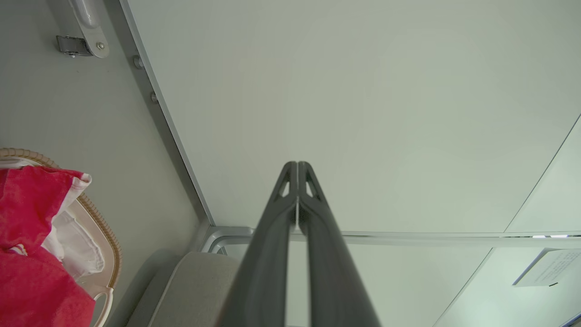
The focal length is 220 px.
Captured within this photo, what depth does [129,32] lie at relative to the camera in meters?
0.59

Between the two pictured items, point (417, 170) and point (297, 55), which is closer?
point (297, 55)

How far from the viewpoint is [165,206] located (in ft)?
2.42

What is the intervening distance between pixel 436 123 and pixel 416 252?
581mm

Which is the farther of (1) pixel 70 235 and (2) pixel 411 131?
(2) pixel 411 131

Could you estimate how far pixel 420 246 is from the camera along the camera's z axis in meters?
0.86

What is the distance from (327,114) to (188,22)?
0.40 m

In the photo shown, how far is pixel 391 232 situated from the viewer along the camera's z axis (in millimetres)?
834

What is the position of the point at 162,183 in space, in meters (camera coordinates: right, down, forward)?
(-0.424, 0.091, 0.725)

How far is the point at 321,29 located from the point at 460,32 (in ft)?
0.96

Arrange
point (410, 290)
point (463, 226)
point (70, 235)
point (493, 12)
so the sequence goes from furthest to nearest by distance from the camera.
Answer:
point (410, 290)
point (463, 226)
point (493, 12)
point (70, 235)

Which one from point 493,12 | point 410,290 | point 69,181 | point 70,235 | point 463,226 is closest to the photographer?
point 69,181

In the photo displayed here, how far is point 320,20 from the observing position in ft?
1.56

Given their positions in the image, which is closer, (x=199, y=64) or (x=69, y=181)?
(x=69, y=181)

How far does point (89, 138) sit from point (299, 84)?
501mm

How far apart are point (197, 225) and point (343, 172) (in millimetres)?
661

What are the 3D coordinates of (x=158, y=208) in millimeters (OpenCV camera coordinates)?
(-426, 170, 703)

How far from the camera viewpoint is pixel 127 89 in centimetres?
58.5

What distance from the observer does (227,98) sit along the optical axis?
0.60 meters

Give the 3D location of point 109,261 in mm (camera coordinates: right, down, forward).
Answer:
(-333, 194, 388)

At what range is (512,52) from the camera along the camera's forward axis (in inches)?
17.92

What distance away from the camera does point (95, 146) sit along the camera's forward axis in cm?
49.6

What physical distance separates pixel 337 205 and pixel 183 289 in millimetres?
526
